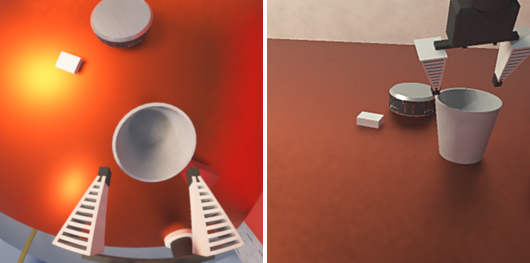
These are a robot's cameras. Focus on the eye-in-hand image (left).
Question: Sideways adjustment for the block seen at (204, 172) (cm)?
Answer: right by 9.6

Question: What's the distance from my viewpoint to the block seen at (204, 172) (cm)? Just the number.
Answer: 21.4

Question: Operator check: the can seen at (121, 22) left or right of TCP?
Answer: left

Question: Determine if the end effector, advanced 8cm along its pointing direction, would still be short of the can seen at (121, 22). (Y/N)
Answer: Y.

